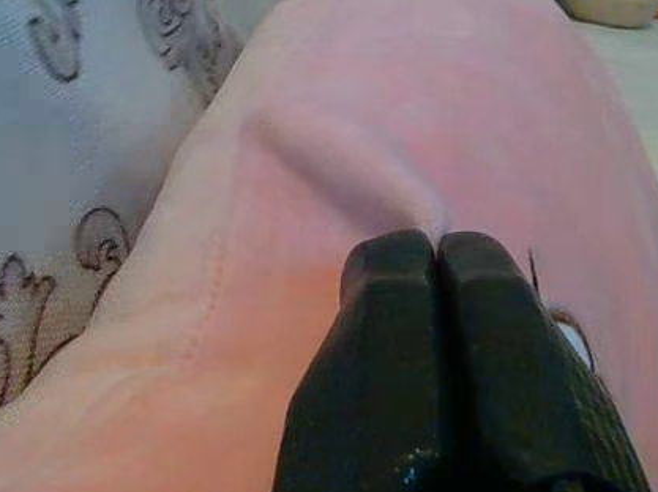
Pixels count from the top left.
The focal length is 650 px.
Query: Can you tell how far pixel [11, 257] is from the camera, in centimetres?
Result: I'd estimate 16.8cm.
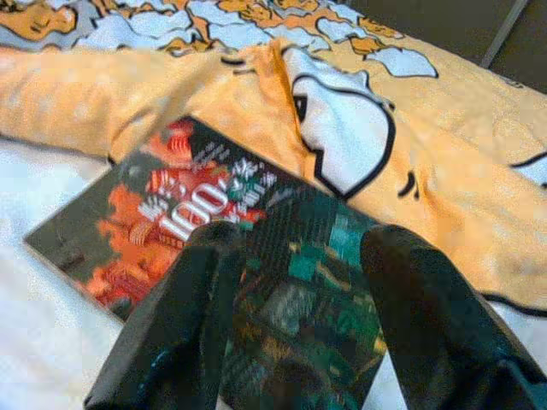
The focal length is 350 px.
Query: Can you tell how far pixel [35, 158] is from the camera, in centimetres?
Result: I'd estimate 25.4cm.
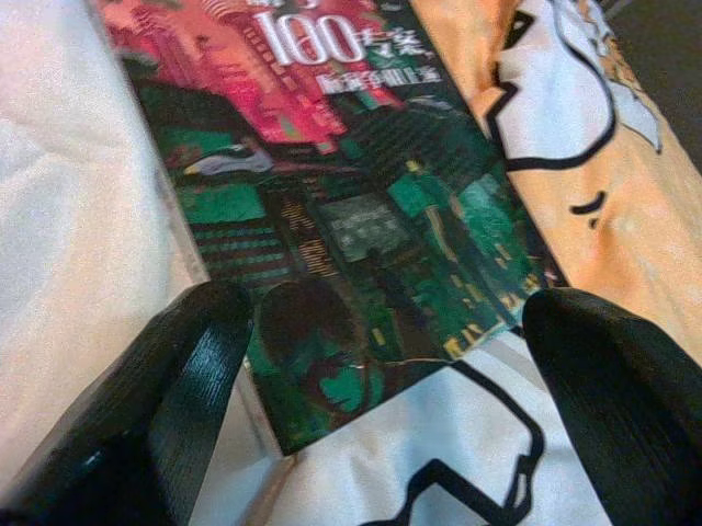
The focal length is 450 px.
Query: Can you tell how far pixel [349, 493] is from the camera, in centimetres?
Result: I'd estimate 12.5cm.
